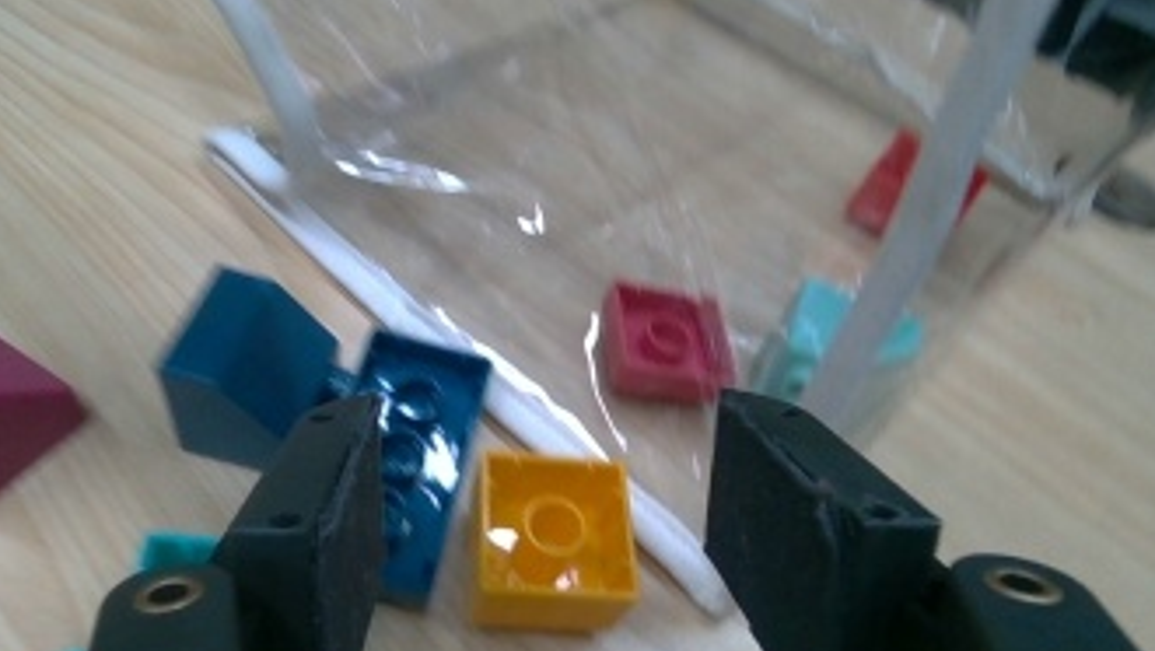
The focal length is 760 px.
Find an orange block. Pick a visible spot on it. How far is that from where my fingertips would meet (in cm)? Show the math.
Where the fingertips would meet: at (545, 440), depth ≈ 11.2 cm
Orange block: at (554, 547), depth ≈ 16.0 cm
Ahead = object depth − fingertip depth = 16.0 − 11.2 = 4.8 cm
Right of the fingertips ≈ 0.6 cm
Down from the fingertips ≈ 2.5 cm
Straight-line distance = √(ahead² + right² + down²) = √(4.8² + 0.6² + 2.5²) = 5.4 cm
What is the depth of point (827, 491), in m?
0.073
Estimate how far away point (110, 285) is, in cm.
20.2
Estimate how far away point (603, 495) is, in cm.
16.3
